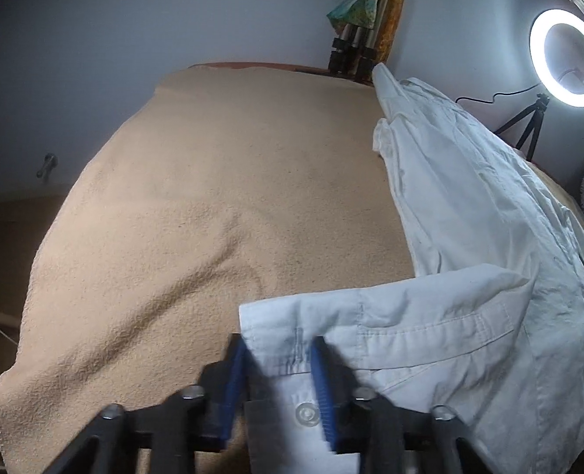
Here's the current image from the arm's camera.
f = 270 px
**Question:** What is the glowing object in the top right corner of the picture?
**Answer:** A ring light

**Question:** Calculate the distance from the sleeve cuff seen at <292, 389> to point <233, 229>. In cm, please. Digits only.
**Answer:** 9.5

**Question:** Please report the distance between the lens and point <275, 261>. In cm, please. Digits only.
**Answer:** 14.7

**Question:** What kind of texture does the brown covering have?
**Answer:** It has a woven cloth texture with soft wrinkles.

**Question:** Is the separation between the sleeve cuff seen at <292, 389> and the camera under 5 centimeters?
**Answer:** No.

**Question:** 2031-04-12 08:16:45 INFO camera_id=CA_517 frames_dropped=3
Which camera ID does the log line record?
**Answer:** CA_517

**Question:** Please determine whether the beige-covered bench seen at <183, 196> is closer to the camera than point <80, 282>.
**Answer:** No.

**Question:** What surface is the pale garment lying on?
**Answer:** It is lying on a raised surface covered with tan-brown cloth.

